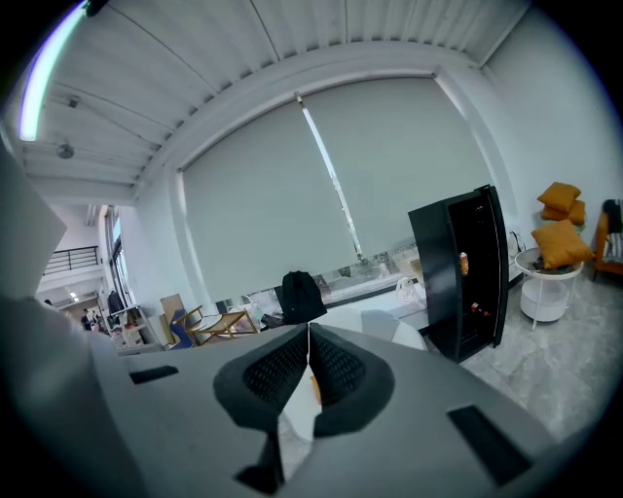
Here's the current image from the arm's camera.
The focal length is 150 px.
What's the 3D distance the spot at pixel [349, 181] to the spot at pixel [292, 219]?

585 mm

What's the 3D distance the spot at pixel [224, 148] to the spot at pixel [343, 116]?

1277 mm

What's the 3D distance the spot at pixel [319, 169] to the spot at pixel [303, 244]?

669 mm

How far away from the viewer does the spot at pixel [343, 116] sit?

1066 mm

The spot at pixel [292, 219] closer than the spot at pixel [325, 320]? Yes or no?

no

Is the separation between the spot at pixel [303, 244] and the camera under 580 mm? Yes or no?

no

